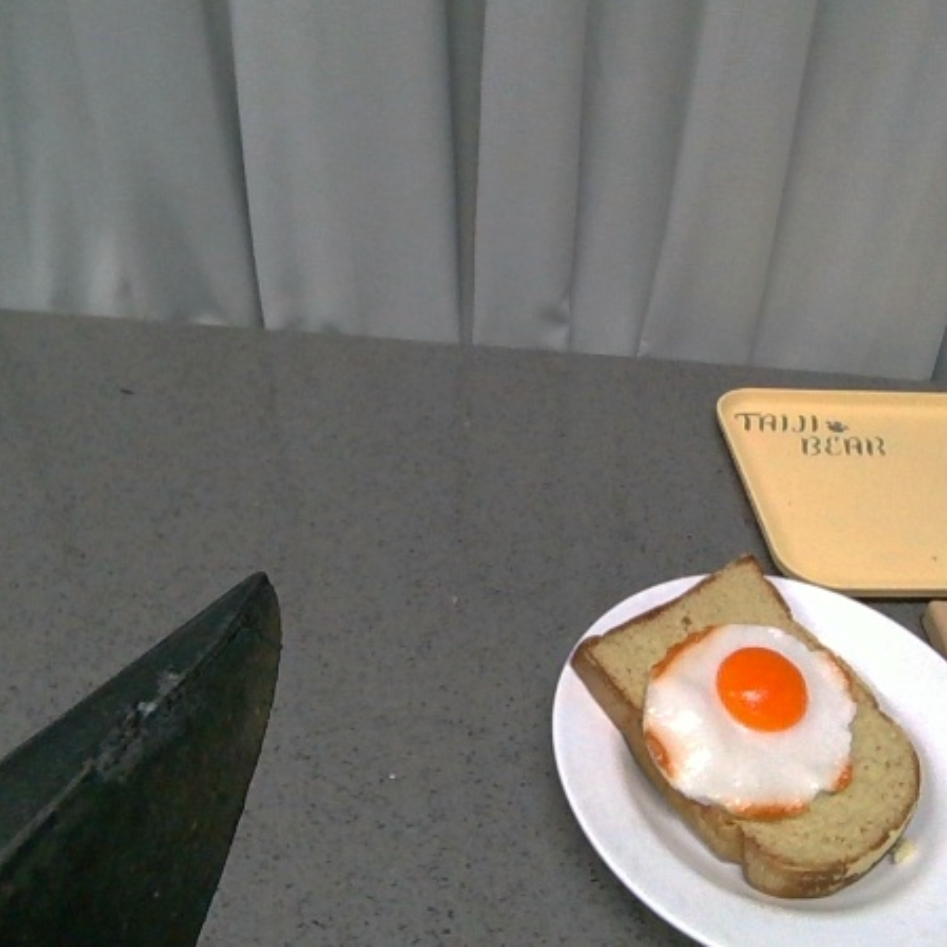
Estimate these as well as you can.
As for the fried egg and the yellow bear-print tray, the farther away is the yellow bear-print tray.
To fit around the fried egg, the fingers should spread 86 millimeters.
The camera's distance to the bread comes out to 322 millimeters.
